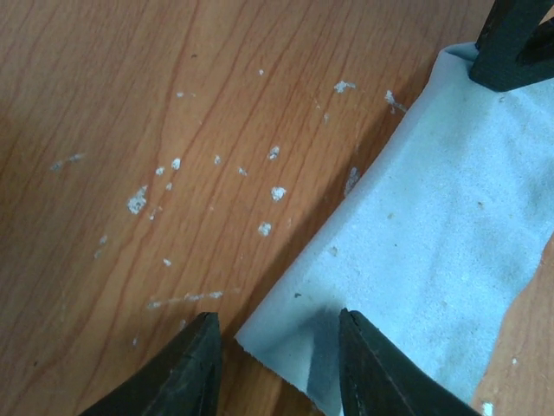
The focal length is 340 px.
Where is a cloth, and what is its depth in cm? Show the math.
Position in the image: (429, 249)
Opposite edges: (355, 186), (512, 300)
Span in the image = sqrt((512 - 355)^2 + (300 - 186)^2) = 194 px
Physical span ≈ 6.2 cm
Depth = focal length * physical span / span in the image = 340 * 6.2 / 194 = 10.9 cm
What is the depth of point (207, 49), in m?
0.117
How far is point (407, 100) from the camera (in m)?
0.120
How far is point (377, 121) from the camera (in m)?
0.117
